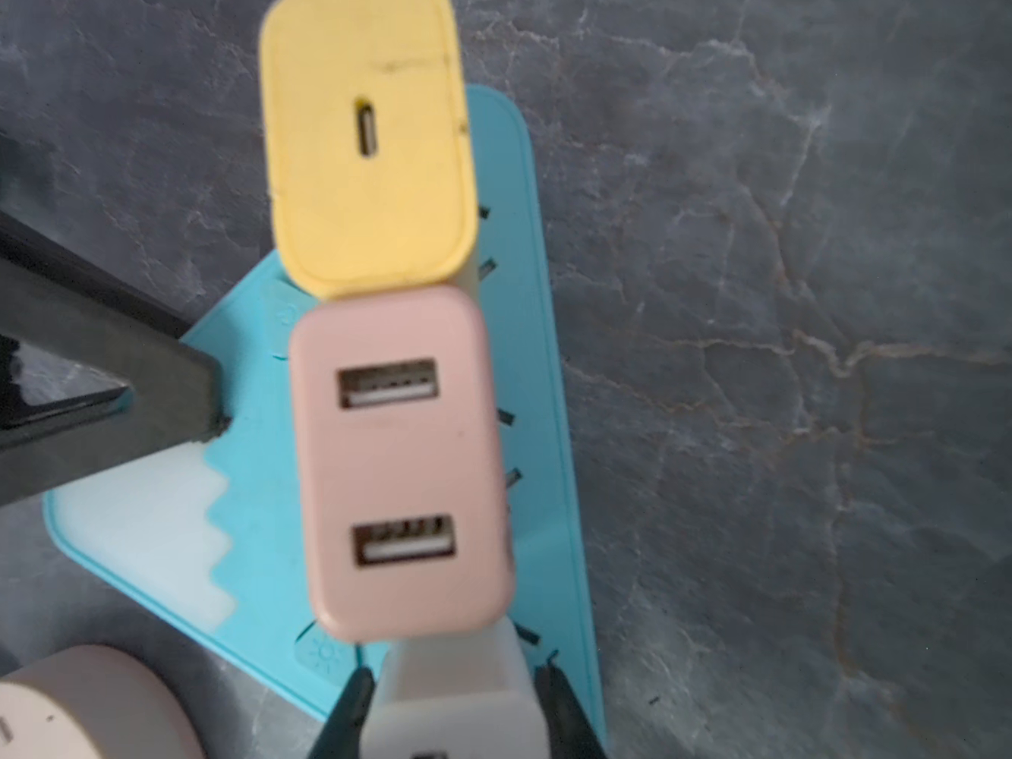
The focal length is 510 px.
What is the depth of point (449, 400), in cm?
6.4
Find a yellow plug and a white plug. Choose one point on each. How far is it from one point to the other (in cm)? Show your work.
Yellow plug: pixel (367, 129), depth ≈ 7.0 cm
White plug: pixel (453, 739), depth ≈ 6.4 cm
Difference in the image plane ≈ 7.5 cm
Depth difference = 7.0 - 6.4 = 0.6 cm
Distance = √(difference in the image plane² + depth difference²) = √(7.5² + 0.6²) = 7.5 cm
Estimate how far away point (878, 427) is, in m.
0.112
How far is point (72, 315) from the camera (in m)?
0.092
